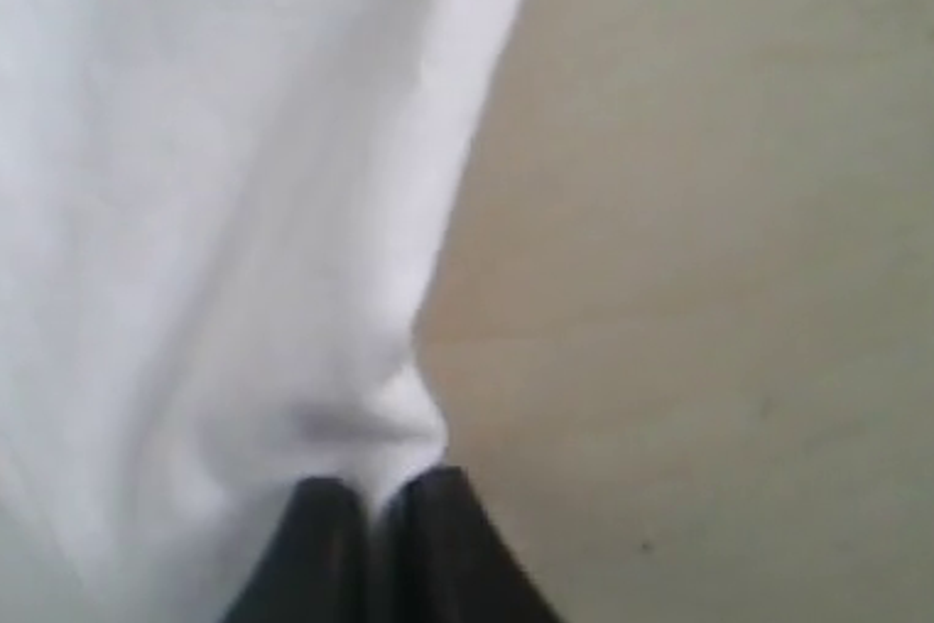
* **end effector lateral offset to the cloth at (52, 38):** left 1.5 in
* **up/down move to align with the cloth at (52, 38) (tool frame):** up 1.9 in
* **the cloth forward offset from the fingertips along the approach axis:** 1.4 in
